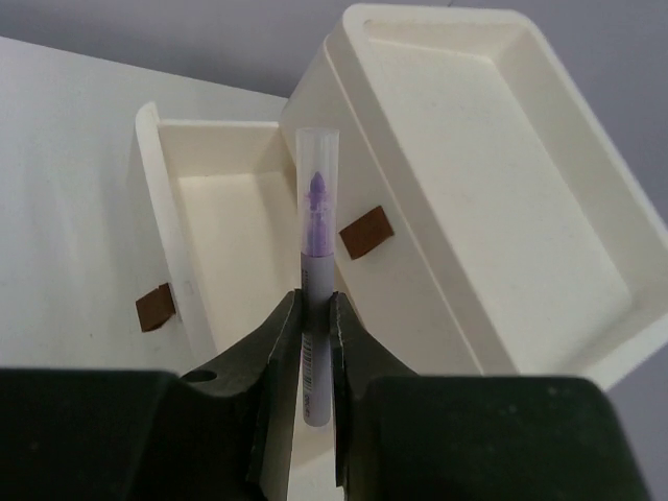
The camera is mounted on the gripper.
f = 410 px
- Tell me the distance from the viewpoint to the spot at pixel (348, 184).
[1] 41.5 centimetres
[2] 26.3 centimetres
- [2] 26.3 centimetres
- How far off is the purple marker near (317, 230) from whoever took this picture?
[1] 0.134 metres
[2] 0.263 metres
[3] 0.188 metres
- [1] 0.134 metres
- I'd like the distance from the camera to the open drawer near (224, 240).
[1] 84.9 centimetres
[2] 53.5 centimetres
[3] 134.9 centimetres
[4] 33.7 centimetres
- [4] 33.7 centimetres
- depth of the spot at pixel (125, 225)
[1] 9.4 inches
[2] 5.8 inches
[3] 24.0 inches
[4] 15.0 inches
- [4] 15.0 inches
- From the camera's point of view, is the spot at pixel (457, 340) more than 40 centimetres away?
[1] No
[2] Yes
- [1] No
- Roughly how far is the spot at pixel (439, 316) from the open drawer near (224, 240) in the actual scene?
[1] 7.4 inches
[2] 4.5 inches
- [1] 7.4 inches
